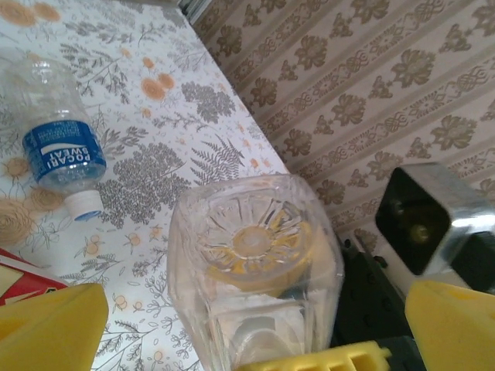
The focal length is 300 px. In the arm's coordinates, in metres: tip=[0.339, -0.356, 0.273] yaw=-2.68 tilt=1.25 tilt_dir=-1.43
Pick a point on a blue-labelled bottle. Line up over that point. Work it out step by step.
Blue-labelled bottle: pixel (63, 148)
Where the gripper would land: below the image
Error right in the image ≈ -0.062 m
Error up in the image ≈ 0.162 m
Image right, in the arm's axes = (cos(yaw), sin(yaw)) = (cos(-2.68), sin(-2.68)) = (-0.895, -0.445)
Image up, in the arm's axes = (-sin(yaw), cos(yaw)) = (0.445, -0.895)
Move = error right * image right + error up * image up = -0.062 * (-0.895, -0.445) + 0.162 * (0.445, -0.895) = (0.128, -0.117) m
Target = tip + move = (0.339, -0.356) + (0.128, -0.117) = (0.467, -0.473) m
Length of the move = sqrt(0.128^2 + (-0.117)^2) = 0.173 m
Lined up before moving (within 0.02 m)? 0.173 >= 0.02, so no
